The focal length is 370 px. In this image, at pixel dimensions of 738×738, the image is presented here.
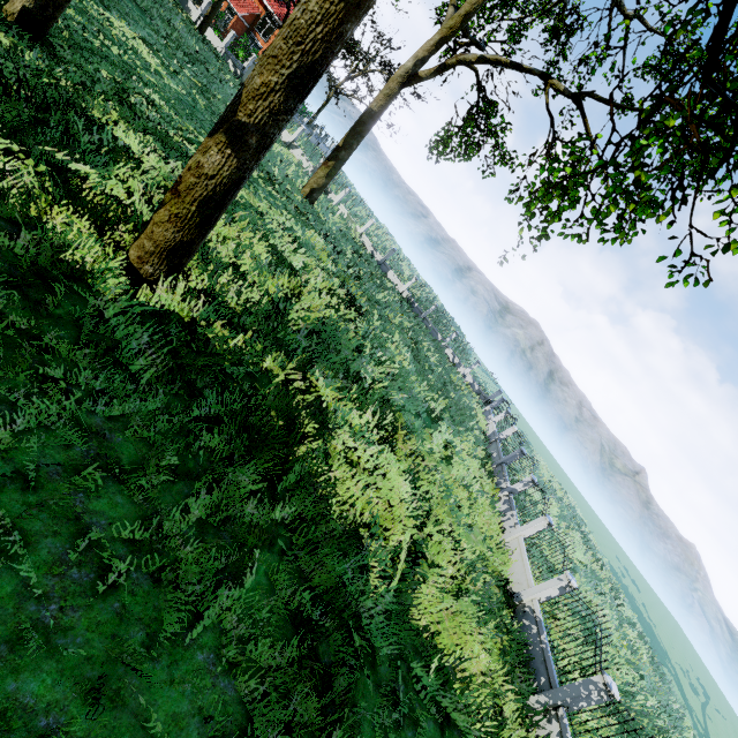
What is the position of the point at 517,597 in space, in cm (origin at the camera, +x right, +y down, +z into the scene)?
(502, 775, 1249)

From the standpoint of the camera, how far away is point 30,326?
5098 millimetres

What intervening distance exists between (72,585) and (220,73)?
3312 centimetres

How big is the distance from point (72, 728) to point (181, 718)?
111 centimetres

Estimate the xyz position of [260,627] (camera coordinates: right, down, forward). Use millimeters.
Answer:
(-1522, 3615, 5152)

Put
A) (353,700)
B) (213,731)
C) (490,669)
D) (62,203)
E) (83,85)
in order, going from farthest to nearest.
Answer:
(83,85) → (490,669) → (62,203) → (353,700) → (213,731)

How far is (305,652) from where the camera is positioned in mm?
5535

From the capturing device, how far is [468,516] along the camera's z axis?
14.1m

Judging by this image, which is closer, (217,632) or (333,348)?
(217,632)

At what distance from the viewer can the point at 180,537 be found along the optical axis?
197 inches

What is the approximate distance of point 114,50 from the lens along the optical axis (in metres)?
13.7

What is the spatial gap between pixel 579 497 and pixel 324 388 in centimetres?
6399

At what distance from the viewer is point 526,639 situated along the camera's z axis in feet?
34.7

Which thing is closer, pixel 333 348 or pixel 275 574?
pixel 275 574

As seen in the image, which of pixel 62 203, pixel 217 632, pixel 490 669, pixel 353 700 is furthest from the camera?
pixel 490 669

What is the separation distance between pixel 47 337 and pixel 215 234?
6.73 metres

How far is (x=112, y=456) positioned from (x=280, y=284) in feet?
27.8

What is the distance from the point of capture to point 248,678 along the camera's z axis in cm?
474

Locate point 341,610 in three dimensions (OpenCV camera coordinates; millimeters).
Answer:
(-486, 4330, 6613)

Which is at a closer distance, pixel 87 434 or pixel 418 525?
pixel 87 434

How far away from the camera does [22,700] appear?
3207 millimetres

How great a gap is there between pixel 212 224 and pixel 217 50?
118ft

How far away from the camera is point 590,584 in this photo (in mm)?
23312
